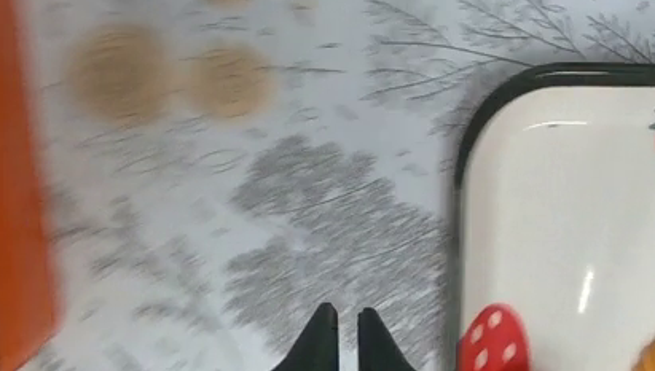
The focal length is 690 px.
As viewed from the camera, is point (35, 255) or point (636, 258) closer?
point (35, 255)

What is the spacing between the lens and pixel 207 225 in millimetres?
278

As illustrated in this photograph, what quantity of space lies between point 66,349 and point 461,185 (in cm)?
17.4

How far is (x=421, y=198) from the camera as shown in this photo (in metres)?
0.282

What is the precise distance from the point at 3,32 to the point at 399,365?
0.675 ft

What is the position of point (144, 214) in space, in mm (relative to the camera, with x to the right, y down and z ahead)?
(-72, 12, 275)

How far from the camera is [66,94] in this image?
0.270 m

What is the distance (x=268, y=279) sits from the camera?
28.2 cm

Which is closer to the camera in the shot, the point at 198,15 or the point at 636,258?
the point at 198,15

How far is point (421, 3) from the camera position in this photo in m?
0.274

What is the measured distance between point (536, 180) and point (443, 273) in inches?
2.15

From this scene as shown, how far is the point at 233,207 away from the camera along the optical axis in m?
0.278

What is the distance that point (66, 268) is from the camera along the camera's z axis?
27.6 centimetres

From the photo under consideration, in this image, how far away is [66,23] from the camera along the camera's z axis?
0.267 metres

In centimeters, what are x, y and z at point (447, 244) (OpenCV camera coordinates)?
(5.1, 2.5, 28.5)

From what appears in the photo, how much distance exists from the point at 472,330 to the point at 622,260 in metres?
0.073

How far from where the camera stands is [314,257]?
0.282m

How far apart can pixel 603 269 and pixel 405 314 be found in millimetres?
88

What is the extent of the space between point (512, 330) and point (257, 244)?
11.5 centimetres

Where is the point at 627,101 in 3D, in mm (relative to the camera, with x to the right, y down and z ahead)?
(125, -35, 281)
